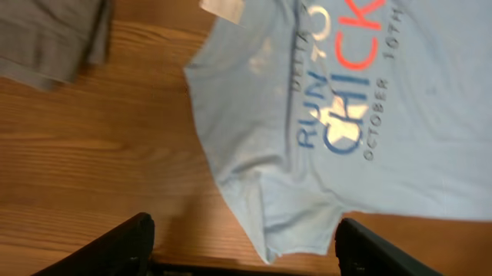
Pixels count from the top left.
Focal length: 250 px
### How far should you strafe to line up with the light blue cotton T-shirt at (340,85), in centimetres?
Right 12.8 cm.

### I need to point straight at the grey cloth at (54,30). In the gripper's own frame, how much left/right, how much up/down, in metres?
Left 0.190 m, up 0.061 m.

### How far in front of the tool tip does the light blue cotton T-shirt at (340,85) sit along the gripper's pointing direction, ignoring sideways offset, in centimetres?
26.6 cm.

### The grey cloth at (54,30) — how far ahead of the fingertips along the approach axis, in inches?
7.7 in.

